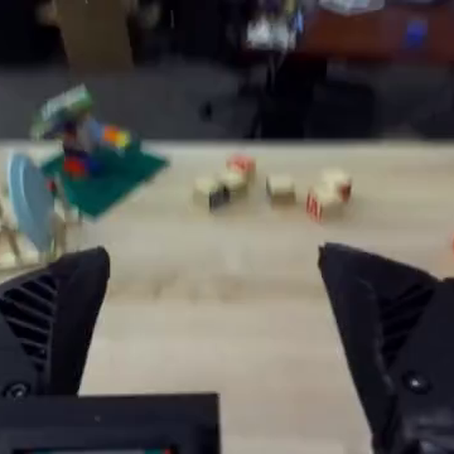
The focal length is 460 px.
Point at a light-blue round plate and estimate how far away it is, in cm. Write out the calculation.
Pixel: (30, 196)
Opposite edges: (21, 154), (45, 251)
Apparent size = sqrt((45 - 21)**2 + (251 - 154)**2) = 100 px
True size ~ 10.3 cm
Depth = focal length * true size / apparent size = 460 * 10.3 / 100 = 47.4 cm
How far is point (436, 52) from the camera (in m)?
1.256
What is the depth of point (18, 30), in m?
2.995
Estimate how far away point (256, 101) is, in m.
2.713
